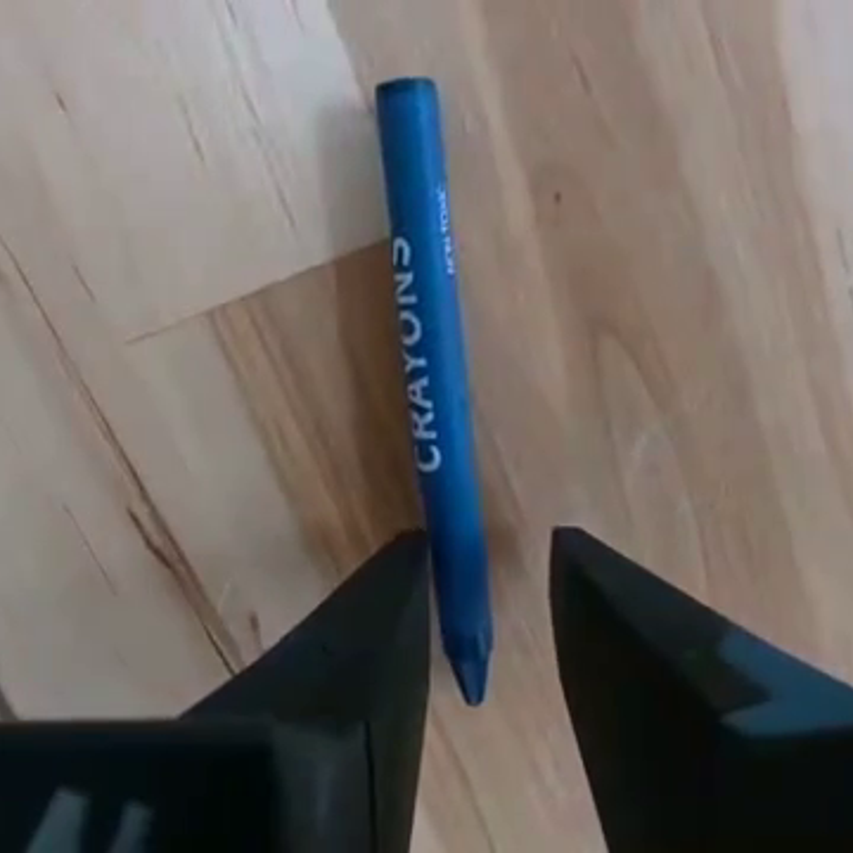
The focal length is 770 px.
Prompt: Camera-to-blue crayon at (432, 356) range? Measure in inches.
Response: Around 3.9 inches.

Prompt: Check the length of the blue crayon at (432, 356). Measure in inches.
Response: Around 3.3 inches.

